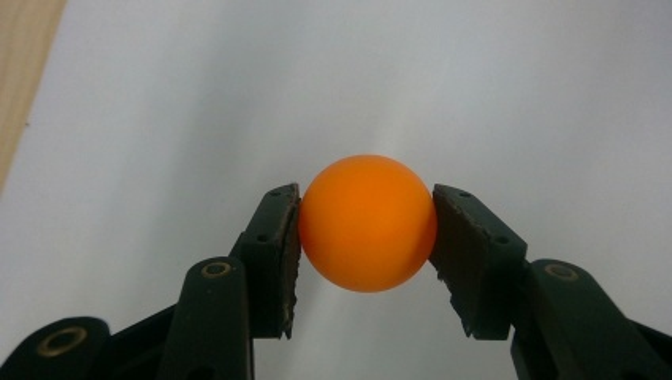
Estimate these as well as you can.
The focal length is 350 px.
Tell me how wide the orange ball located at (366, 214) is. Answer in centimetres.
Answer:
Approx. 3.4 cm
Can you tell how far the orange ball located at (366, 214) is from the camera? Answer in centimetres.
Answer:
Approx. 7.8 cm
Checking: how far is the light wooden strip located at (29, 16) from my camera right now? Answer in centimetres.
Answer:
Approx. 22.9 cm
